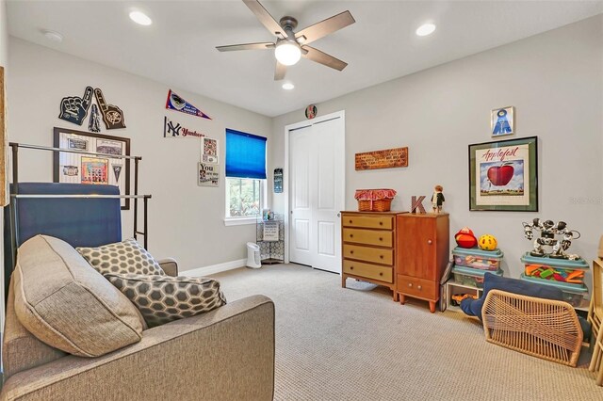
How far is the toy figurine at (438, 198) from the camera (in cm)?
300.6
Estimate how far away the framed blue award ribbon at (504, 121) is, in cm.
271.3
